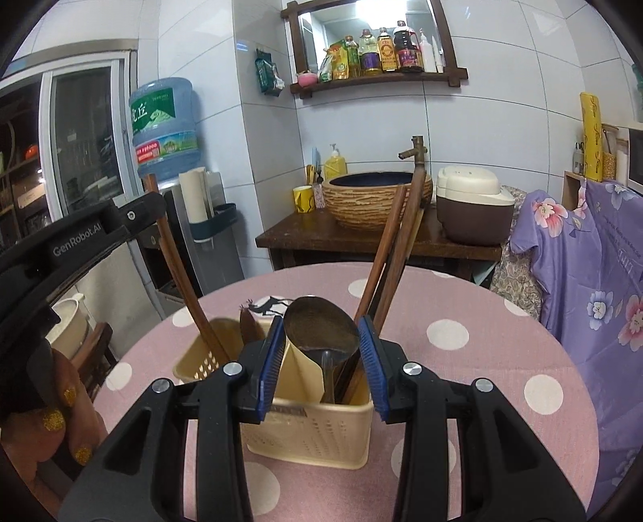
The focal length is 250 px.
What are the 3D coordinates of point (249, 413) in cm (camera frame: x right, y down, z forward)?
(-2.3, 4.9, 6.4)

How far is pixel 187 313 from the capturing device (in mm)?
468

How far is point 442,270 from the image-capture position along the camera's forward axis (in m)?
0.679

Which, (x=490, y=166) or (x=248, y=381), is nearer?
(x=248, y=381)

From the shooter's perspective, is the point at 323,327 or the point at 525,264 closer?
the point at 323,327

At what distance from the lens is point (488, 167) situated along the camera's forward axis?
0.823 m

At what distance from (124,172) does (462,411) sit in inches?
47.25

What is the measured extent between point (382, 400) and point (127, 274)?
110.2 cm

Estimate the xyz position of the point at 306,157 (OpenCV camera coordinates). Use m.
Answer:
(-0.073, -0.492, 1.116)

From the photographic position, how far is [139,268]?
0.849 m

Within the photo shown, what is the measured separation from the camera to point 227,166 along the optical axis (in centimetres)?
83.1

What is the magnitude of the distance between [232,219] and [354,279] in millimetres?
527

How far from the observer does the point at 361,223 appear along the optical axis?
2.397 feet

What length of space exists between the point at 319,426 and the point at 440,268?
66.5cm

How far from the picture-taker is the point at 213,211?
73.9cm

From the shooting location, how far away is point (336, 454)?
166 mm

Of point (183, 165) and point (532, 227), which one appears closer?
point (532, 227)

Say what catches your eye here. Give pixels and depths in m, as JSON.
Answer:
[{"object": "tabletop", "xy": [498, 365], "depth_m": 0.256}, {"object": "caddy", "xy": [306, 418], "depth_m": 0.127}, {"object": "spoon", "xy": [322, 333], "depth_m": 0.125}]
